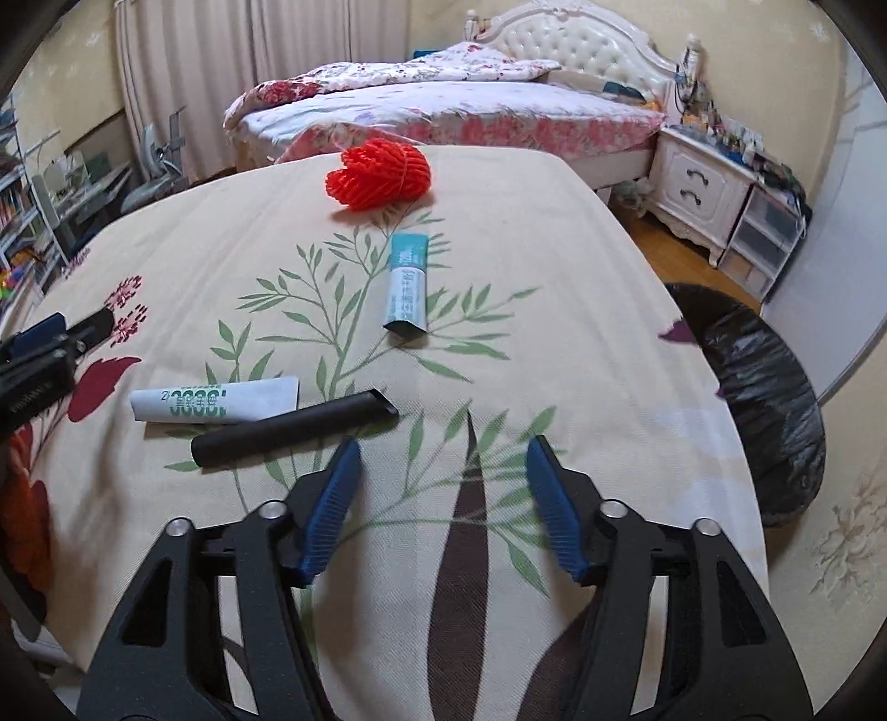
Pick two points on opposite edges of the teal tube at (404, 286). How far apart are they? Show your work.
True size ≈ 2.0 cm
Endpoints: (387, 286), (426, 287)
Size in pixels = sqrt((426 - 387)^2 + (287 - 286)^2) = 39 px
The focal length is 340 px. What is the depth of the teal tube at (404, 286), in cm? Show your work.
Depth = focal length * true size / size in pixels = 340 * 2.0 / 39 = 17.4 cm
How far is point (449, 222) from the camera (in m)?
0.233
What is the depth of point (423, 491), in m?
0.117
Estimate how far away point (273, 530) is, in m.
0.063
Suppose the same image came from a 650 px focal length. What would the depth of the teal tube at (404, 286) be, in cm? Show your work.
Depth = focal length * true size / size in pixels = 650 * 2.0 / 39 = 33.3 cm
